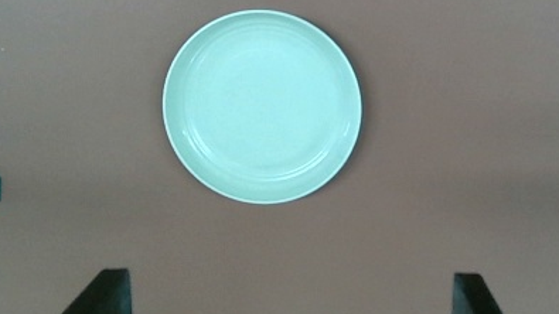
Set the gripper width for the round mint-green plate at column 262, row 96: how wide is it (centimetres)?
Around 19.9 centimetres.
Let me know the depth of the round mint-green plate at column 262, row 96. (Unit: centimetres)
Around 56.1 centimetres.
